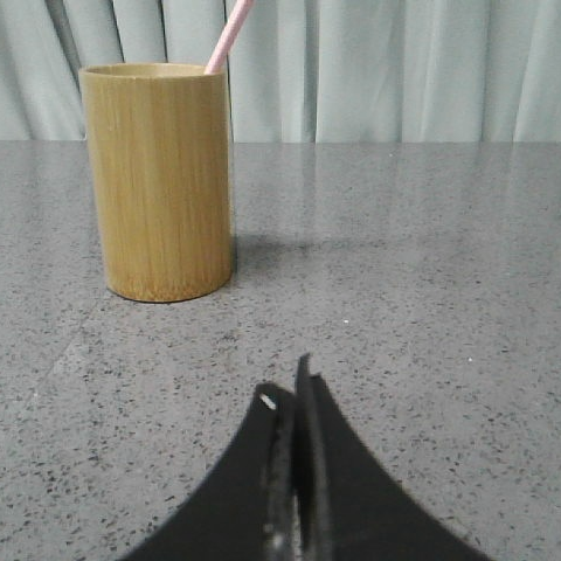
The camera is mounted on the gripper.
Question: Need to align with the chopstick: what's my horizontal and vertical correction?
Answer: left by 3.5 cm; up by 7.9 cm

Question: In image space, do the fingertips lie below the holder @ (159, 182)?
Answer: yes

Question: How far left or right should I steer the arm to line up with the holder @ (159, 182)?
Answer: left by 7.1 cm

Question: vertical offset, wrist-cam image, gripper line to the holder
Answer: up by 0.3 cm

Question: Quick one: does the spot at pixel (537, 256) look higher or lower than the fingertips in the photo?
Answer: higher

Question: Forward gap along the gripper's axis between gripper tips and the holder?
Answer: 21.3 cm

